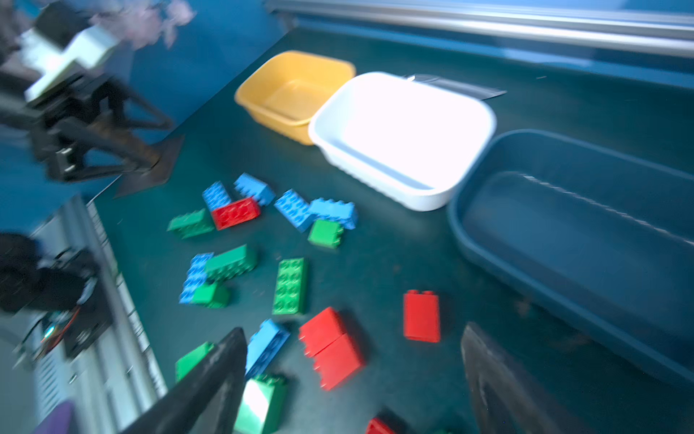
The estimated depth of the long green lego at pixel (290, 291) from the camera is 31 centimeters.
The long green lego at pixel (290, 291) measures 4 centimeters across.
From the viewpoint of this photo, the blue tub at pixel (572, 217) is 28 centimeters away.
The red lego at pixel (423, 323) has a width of 3 centimeters.
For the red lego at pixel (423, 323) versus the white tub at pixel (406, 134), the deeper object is the white tub.
